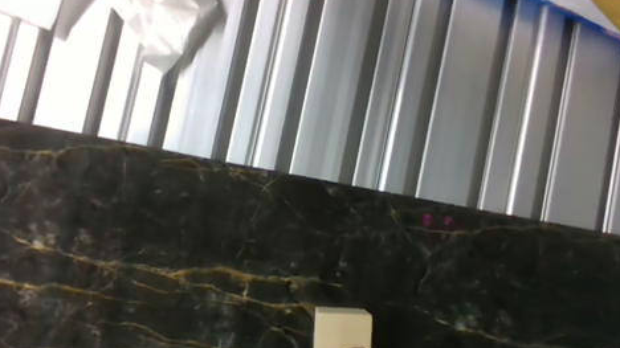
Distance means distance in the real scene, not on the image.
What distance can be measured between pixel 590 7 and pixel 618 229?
137 mm

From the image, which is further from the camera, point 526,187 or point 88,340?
point 526,187

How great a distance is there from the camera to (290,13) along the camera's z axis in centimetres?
38.4

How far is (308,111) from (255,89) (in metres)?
0.036

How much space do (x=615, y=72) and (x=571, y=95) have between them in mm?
33

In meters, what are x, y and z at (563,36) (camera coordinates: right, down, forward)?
(0.162, -0.088, 0.393)

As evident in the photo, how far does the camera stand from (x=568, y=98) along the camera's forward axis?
388mm

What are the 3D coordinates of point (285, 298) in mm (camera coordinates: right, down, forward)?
(-15, 76, 361)

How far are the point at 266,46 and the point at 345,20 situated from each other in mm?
53

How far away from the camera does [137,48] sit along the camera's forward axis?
0.376 m

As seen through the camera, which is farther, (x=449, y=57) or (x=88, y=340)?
(x=449, y=57)

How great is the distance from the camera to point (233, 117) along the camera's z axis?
0.375 meters

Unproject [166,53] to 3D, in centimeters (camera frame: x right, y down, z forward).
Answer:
(-8.8, -7.4, 36.7)

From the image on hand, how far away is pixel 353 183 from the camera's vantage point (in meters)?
0.374

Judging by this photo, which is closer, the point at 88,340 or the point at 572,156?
the point at 88,340

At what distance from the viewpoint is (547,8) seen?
39.4cm

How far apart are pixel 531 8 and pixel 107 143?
0.282 metres

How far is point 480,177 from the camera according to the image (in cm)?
37.9

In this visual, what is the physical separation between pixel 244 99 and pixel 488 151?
0.157 meters

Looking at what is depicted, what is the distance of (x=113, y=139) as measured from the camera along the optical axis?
0.367 metres

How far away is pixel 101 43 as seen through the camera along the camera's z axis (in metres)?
0.375
